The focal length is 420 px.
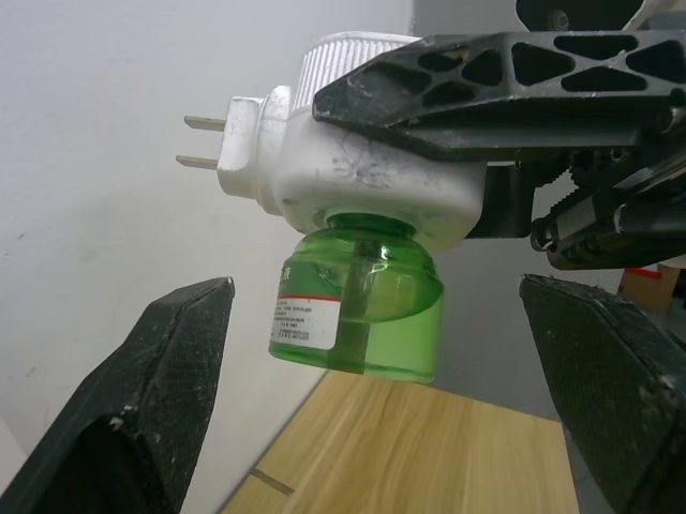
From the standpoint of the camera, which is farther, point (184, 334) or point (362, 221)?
point (362, 221)

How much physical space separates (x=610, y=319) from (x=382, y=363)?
4.5 cm

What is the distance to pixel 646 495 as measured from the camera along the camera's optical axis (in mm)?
62

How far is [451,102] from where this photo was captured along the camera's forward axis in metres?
0.081

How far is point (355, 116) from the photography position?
0.084m

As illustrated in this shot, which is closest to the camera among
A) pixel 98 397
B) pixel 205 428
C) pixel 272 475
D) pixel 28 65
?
pixel 98 397

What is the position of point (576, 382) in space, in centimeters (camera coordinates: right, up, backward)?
(4.4, -2.4, -7.8)

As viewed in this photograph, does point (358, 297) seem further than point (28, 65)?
No

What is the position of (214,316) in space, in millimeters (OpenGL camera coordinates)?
(-27, -13, -88)

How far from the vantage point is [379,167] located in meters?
0.087

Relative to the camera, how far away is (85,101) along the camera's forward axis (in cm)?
19.5

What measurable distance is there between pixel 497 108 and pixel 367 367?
0.059 metres

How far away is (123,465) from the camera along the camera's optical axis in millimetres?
58

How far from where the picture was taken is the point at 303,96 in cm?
9.5

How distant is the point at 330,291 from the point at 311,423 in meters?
0.398

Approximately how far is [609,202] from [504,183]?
0.037 m

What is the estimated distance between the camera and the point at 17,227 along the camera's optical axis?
0.176m
